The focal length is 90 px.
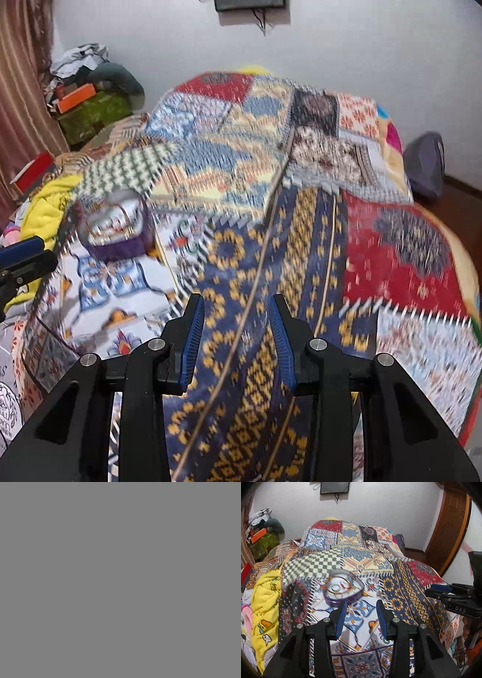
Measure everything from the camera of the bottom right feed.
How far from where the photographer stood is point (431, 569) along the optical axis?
1.146 feet

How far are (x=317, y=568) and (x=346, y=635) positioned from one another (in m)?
0.21

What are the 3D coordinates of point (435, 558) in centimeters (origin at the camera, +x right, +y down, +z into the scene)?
(158.0, -43.0, 147.0)

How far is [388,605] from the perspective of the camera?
9.12 inches

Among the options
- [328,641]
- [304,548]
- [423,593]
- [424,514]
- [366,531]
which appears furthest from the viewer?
[424,514]

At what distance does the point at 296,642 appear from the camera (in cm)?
4.3

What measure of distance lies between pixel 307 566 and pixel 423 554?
2.43 m

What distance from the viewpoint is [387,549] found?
0.63m

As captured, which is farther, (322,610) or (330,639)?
(322,610)

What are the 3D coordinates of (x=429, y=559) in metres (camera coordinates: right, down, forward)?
(1.550, -0.457, 1.661)

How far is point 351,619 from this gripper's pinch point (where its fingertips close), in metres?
0.08

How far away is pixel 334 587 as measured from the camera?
0.22 meters

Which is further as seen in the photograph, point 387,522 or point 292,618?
point 387,522

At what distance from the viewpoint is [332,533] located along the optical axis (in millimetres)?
582

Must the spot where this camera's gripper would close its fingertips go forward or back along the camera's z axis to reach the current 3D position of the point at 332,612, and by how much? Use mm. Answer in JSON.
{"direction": "back", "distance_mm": 41}

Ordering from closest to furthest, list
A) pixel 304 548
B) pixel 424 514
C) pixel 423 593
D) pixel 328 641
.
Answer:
pixel 328 641, pixel 423 593, pixel 304 548, pixel 424 514

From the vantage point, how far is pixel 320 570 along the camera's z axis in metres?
0.27

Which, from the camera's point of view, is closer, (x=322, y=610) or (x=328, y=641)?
(x=328, y=641)

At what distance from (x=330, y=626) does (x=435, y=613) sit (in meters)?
0.27

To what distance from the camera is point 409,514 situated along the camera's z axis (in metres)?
1.21

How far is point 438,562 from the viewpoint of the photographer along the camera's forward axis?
1397 mm

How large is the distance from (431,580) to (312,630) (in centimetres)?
37.3

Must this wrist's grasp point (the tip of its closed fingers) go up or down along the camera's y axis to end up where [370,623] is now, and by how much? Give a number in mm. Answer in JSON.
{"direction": "down", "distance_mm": 63}

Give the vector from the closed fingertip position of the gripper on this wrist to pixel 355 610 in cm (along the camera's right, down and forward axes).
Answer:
(-1.4, 3.6, 7.6)

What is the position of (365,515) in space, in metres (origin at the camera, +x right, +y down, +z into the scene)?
(0.051, -0.999, 1.191)

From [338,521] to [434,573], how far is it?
2.591 ft

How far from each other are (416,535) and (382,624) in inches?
83.25
